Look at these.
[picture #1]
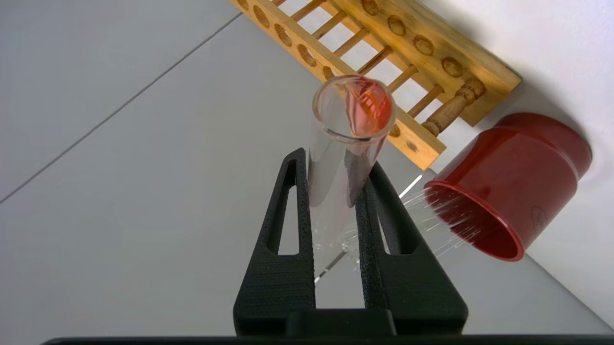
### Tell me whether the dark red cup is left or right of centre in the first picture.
right

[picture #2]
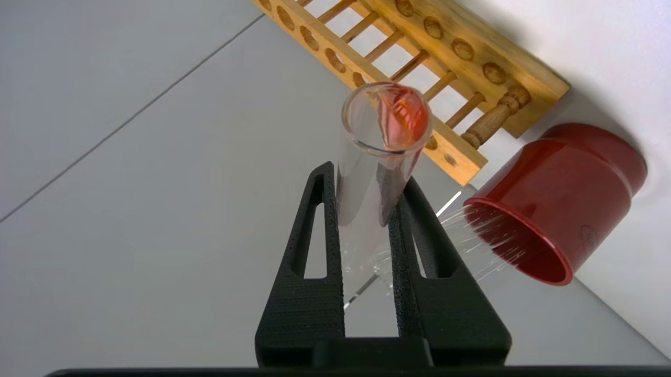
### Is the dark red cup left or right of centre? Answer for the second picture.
right

